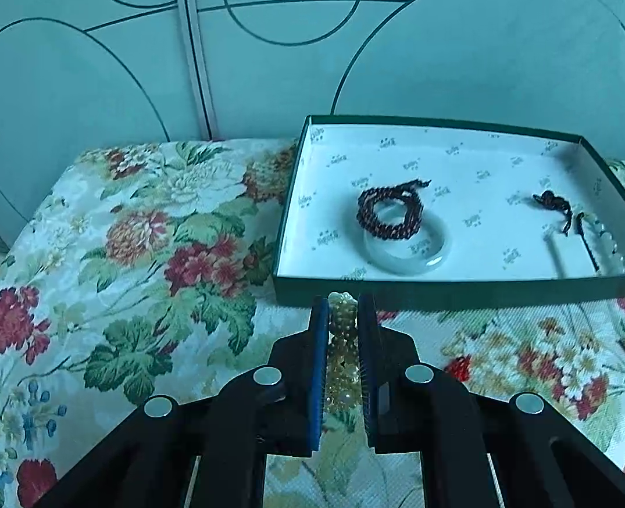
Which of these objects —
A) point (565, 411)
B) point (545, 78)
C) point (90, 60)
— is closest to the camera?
point (565, 411)

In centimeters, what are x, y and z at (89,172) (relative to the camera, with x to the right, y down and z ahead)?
(-28.0, -9.2, 37.2)

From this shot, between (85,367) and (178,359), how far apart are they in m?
0.079

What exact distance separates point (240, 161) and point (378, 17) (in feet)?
0.710

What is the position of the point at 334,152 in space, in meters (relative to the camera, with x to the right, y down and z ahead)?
(0.023, -0.106, 0.364)

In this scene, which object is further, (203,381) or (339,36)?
(339,36)

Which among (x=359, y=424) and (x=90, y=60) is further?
(x=90, y=60)

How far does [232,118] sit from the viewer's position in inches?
16.63

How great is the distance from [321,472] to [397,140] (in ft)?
1.058

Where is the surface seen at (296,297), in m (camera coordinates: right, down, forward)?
(-0.011, 0.029, 0.236)

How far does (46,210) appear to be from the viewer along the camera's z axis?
12.99 inches

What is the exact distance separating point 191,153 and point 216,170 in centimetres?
5.4

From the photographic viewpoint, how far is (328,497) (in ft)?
0.531

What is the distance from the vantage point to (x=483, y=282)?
0.669ft

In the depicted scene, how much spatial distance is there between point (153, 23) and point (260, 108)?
0.582 feet

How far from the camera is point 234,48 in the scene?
1.154 ft

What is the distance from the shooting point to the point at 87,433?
183 mm

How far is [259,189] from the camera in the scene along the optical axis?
0.334 metres

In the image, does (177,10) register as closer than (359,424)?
No

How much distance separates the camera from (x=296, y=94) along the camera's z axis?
1.292 ft

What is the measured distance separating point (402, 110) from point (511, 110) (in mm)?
145

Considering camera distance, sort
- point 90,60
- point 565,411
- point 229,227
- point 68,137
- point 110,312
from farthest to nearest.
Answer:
point 68,137 → point 90,60 → point 229,227 → point 110,312 → point 565,411

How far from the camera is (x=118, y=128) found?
1.438 feet
